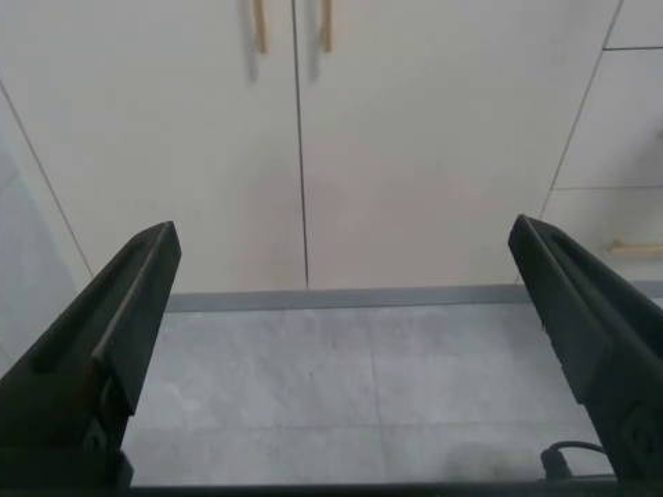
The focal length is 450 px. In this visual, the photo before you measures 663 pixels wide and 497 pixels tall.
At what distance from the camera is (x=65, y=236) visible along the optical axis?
2.522 feet

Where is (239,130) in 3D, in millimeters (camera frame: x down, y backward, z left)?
(-176, -670, 137)

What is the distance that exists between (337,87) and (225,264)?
394mm

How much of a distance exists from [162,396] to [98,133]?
19.69 inches

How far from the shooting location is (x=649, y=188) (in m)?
0.810

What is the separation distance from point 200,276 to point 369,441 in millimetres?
438

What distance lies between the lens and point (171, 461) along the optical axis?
76.1 cm

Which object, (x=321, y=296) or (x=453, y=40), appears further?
(x=321, y=296)

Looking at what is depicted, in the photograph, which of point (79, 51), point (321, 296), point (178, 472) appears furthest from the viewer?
point (321, 296)

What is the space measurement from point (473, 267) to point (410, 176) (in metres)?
0.267

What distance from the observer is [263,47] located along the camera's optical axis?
1.908 feet

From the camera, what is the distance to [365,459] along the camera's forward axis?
77.7 centimetres

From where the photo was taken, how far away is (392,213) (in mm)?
799

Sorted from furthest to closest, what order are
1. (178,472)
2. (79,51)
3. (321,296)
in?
(321,296) > (178,472) > (79,51)

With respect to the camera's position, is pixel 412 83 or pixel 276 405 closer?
pixel 412 83

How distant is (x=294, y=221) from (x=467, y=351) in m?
0.461

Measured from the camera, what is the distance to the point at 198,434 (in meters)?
0.801

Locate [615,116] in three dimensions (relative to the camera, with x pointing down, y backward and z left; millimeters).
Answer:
(-203, -703, -436)

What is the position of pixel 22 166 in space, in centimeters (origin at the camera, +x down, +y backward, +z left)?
(-12.7, -67.1, 47.5)

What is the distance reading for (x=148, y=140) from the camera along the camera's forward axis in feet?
2.190

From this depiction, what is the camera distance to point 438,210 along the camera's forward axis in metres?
0.800

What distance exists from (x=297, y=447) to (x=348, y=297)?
0.342m
